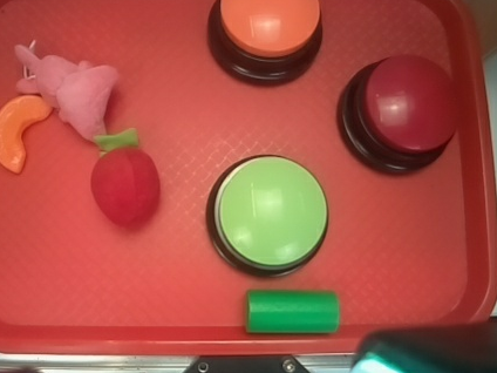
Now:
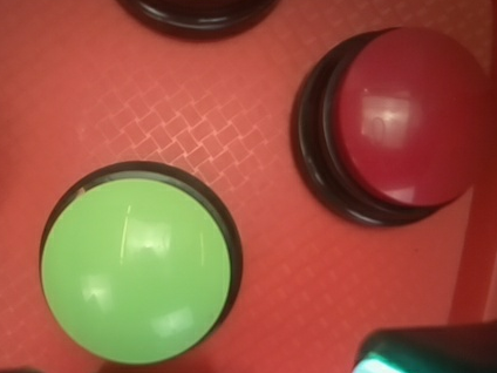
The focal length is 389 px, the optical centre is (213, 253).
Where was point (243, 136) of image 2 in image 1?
[311, 134]
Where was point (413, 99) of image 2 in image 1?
[407, 94]
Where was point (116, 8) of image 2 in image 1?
[226, 75]
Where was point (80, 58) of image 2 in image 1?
[210, 105]
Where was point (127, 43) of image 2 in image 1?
[235, 94]
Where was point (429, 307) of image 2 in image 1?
[450, 222]
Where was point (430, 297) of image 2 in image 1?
[449, 214]
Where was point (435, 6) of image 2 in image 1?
[408, 40]
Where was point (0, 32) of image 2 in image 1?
[163, 97]
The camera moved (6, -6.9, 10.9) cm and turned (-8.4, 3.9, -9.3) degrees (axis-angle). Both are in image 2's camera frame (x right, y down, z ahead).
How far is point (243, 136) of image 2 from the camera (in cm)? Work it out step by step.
Match in image 1: (311, 134)
Lens distortion: small
With the camera's turn undone = (311, 134) rotated by (8.4, -3.9, 9.3) degrees = (311, 88)
Parallax in x = 311 - 243 = 68 px
Pixels from centre = 311 - 213 = 98 px
Depth = (focal length · move right - pixels from centre · move ahead) / parallax = (389 · 6 - 98 · 10.9) / 68 = (2334 - 1068.2) / 68 = 1265.8 / 68 = 18.6 cm
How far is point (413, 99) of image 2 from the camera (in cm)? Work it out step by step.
Match in image 1: (407, 94)
Lens distortion: too large to triangulate
Depth by eye ≈ 14.9 cm
